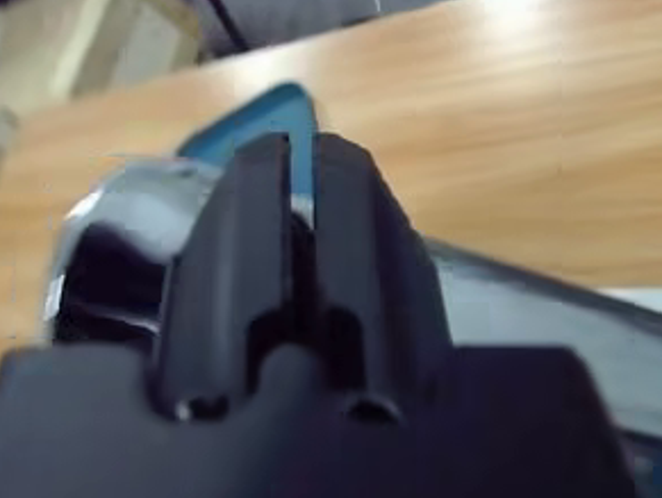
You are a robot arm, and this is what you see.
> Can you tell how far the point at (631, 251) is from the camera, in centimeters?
40.4 cm
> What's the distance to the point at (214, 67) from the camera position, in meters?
0.718 m
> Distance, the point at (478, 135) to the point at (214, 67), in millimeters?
344 mm
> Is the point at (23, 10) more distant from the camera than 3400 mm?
No
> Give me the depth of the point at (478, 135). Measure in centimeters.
49.4 cm
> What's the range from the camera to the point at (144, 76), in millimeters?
1388 mm
